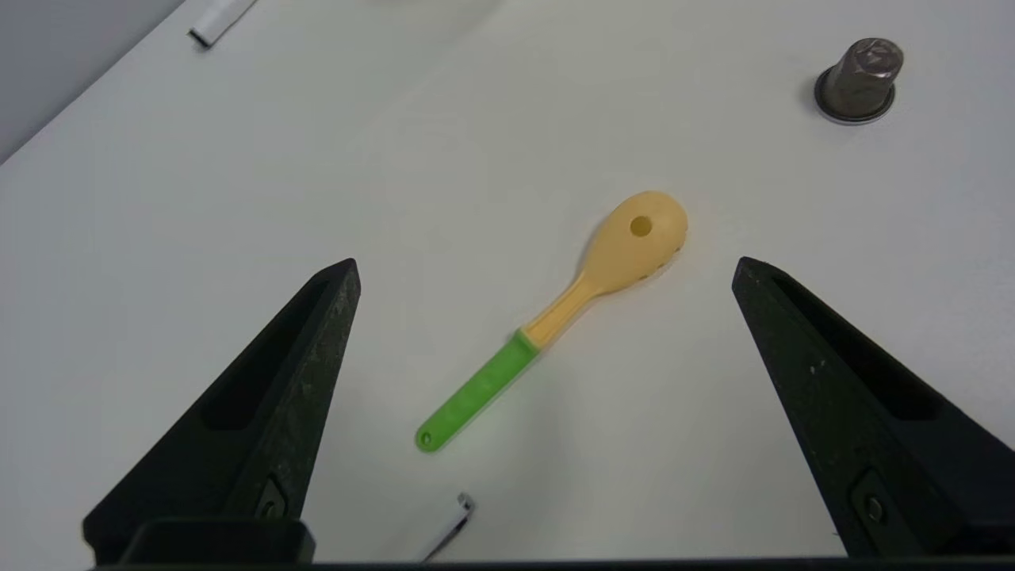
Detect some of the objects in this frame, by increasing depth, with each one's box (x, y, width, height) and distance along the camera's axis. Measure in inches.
metal lug nut: [814, 38, 89, 87]; 9.3 in
white marker: [375, 492, 100, 70]; 9.6 in
wooden spoon green handle: [416, 331, 123, 121]; 9.9 in

